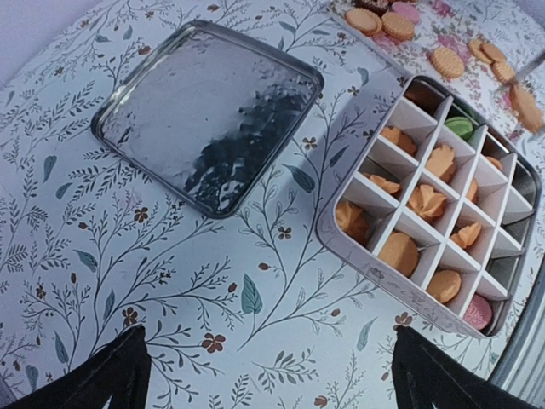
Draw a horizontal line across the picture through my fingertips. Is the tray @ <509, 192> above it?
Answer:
yes
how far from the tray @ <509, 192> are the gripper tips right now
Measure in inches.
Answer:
10.3
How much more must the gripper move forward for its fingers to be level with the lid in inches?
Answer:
8.4
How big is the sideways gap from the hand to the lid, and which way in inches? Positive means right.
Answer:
-2.6
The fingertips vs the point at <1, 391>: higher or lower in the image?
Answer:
higher
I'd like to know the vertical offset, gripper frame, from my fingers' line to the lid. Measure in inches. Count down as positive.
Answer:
-1.8
